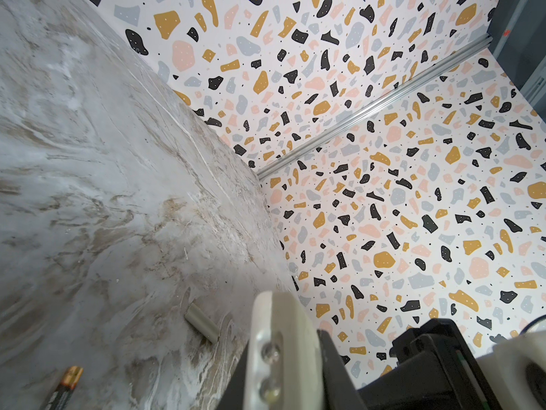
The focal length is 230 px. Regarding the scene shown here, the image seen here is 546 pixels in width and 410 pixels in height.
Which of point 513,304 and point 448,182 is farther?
point 448,182

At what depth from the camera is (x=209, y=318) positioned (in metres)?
0.325

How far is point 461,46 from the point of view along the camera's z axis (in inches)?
31.10

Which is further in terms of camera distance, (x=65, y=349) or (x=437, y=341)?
(x=65, y=349)

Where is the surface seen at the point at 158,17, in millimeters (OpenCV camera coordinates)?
(-226, -347, 490)

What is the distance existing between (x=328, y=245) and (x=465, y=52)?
0.802 metres

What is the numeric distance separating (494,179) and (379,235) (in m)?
0.391

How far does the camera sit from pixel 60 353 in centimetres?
17.2

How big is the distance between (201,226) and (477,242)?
31.76 inches

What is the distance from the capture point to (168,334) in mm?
256

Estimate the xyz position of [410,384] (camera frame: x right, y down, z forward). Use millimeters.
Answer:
(79, 96, 123)

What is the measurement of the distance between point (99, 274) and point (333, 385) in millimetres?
240

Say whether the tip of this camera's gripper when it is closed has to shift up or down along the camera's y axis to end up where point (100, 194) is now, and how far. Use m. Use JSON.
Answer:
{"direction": "up", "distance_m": 0.065}

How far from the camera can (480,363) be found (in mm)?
134

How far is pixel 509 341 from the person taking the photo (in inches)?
3.55

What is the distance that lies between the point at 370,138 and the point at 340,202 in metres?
0.262

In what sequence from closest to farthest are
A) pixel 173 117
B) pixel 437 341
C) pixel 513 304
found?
pixel 437 341 < pixel 173 117 < pixel 513 304

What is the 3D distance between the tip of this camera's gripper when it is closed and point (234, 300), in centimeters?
33.1

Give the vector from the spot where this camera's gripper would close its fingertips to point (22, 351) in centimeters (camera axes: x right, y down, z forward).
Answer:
(-16.9, 3.5, 6.5)

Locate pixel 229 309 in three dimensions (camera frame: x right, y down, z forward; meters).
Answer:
(-0.071, 0.161, 0.376)

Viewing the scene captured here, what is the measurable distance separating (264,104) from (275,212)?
378mm

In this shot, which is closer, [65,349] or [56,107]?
[65,349]

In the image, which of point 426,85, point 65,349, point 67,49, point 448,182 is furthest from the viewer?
point 426,85

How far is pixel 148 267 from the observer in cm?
27.4

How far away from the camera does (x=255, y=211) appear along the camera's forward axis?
2.341 feet

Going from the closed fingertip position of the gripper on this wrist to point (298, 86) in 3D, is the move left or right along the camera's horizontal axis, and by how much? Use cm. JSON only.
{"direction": "right", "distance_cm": 7.3}

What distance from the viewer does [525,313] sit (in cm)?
58.1
